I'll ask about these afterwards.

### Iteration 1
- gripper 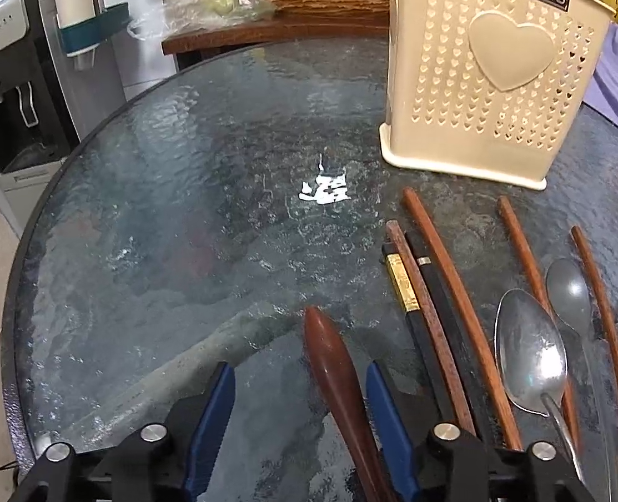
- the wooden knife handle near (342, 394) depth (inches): 4.6
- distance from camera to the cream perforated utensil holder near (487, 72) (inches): 6.4
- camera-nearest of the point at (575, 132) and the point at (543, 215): point at (543, 215)
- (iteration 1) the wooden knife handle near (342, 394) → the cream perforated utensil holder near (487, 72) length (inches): 7.5
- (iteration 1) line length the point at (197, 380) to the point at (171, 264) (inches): 2.7

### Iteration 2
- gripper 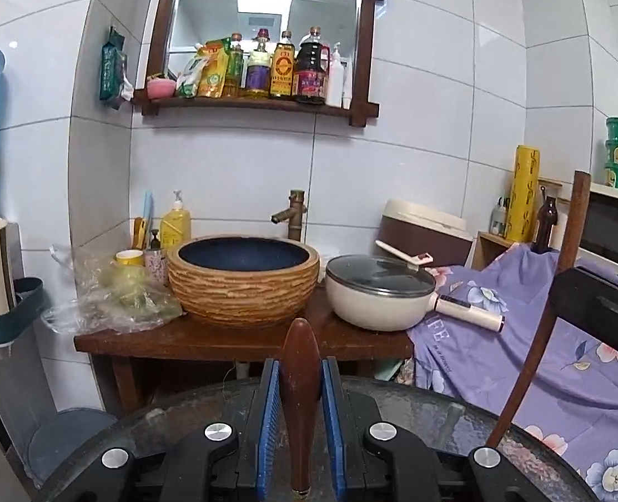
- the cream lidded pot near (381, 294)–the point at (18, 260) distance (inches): 33.9
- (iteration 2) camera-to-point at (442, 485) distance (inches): 2.3

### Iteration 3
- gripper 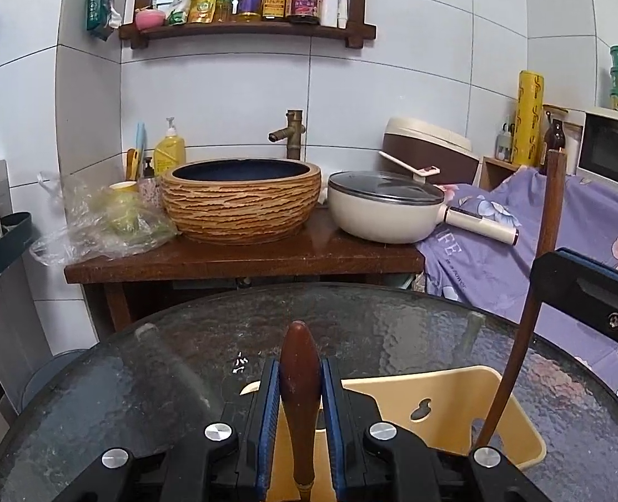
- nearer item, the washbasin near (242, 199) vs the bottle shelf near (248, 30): washbasin
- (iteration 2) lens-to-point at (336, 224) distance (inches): 45.1

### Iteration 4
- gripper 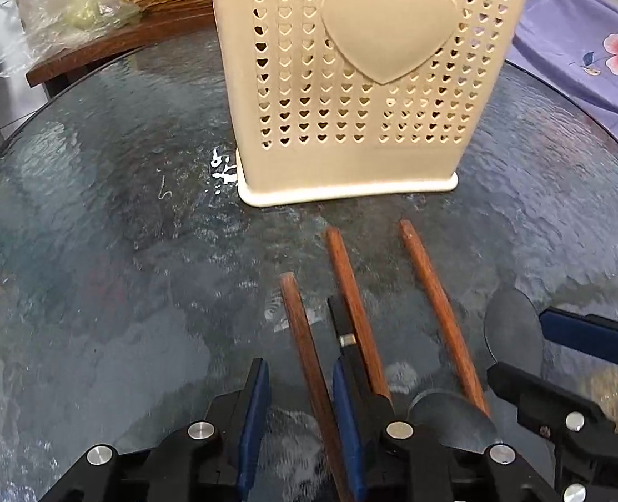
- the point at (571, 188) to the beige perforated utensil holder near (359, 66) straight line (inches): 8.6
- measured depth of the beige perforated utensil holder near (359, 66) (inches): 5.0
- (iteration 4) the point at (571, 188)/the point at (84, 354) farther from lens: point at (571, 188)

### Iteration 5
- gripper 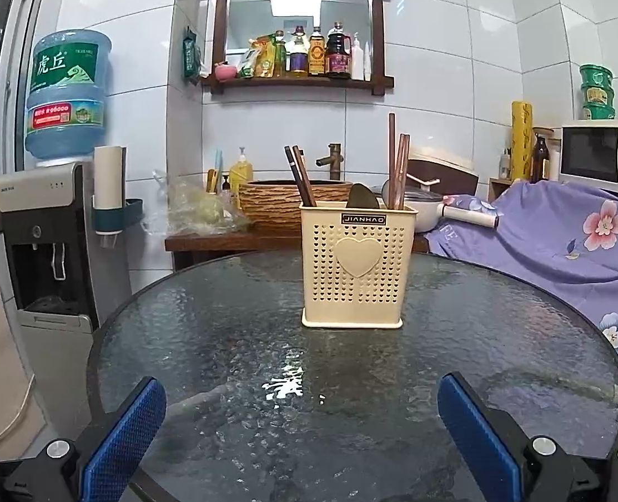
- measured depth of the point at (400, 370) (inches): 13.5
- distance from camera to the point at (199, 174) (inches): 51.4
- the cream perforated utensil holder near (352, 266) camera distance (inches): 16.2
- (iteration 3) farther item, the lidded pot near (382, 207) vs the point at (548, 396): lidded pot near (382, 207)

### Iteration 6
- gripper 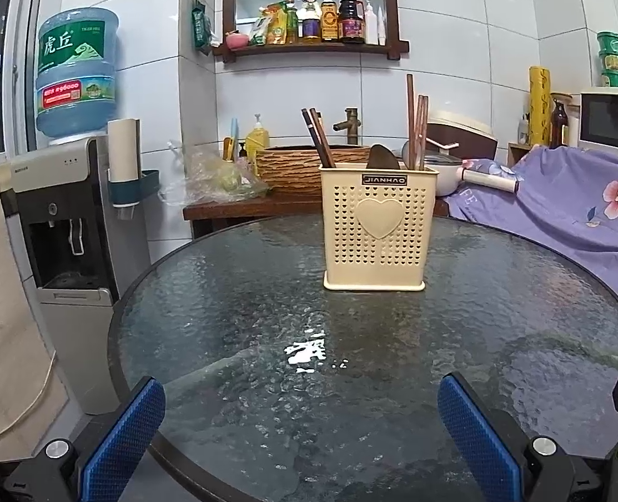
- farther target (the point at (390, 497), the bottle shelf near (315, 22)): bottle shelf near (315, 22)
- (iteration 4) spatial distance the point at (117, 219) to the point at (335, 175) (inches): 5.1
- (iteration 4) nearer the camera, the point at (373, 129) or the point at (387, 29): point at (387, 29)
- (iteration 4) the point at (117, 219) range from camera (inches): 7.0
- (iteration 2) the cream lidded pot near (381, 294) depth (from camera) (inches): 28.8
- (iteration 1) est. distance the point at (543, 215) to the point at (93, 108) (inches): 33.5
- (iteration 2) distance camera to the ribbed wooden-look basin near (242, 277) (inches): 26.9
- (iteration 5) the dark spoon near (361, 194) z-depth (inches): 16.9
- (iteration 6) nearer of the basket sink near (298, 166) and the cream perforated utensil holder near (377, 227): cream perforated utensil holder
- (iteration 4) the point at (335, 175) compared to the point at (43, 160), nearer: point at (335, 175)
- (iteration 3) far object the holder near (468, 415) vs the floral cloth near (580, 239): floral cloth
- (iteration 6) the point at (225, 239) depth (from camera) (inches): 26.1
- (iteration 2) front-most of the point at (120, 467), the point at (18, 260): point at (120, 467)
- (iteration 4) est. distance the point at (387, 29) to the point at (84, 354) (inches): 7.5
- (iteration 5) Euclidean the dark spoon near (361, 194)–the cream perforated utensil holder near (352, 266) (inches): 3.7
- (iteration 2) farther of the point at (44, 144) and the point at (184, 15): point at (184, 15)
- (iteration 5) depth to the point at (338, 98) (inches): 51.6
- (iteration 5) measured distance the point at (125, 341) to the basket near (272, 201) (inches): 26.7
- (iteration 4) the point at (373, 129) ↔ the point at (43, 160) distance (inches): 10.7
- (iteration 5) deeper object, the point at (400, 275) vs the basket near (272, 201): basket near (272, 201)
